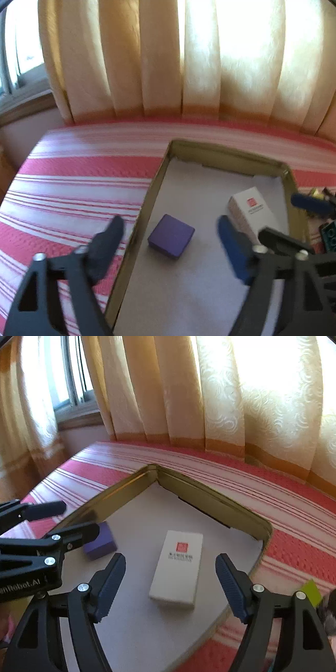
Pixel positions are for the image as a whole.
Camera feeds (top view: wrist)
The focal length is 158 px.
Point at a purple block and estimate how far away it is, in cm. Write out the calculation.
Location: (171, 236)
Edges: (154, 228), (187, 246)
Span in pixels = sqrt((187 - 154)^2 + (246 - 228)^2) = 38 px
True span: about 3.9 cm
Distance from the camera = focal length * true span / span in pixels = 158 * 3.9 / 38 = 16.2 cm
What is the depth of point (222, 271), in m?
0.149
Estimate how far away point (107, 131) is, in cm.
33.1
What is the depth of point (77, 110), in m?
0.336
